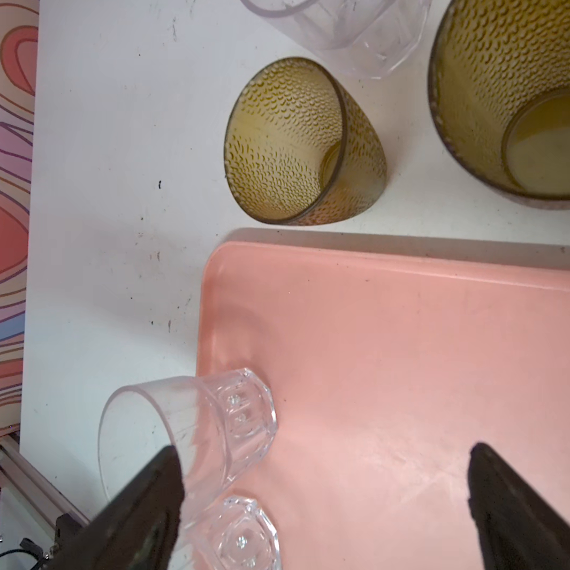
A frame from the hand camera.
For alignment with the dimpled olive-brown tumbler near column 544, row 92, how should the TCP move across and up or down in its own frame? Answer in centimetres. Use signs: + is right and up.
(10.7, 7.8)
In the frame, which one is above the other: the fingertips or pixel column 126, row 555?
the fingertips
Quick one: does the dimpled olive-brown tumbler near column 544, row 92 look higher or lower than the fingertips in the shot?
higher
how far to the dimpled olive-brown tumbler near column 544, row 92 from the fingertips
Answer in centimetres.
18.5
